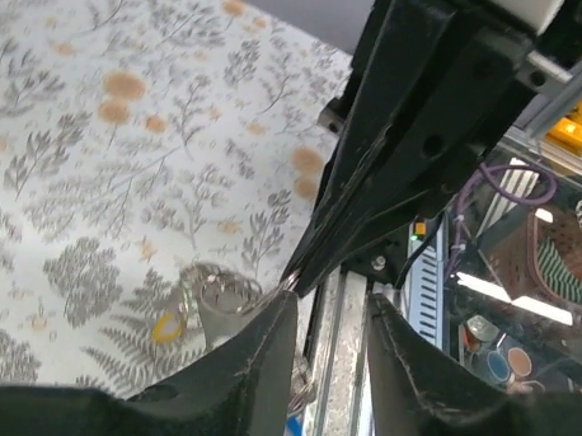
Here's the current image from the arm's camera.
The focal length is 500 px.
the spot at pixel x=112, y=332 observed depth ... 37.6 centimetres
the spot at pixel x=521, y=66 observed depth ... 17.8 centimetres
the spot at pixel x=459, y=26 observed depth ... 17.2 centimetres
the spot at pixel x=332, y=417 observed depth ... 39.5 centimetres
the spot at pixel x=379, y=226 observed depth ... 23.0 centimetres
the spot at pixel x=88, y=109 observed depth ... 48.8 centimetres
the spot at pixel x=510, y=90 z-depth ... 19.3 centimetres
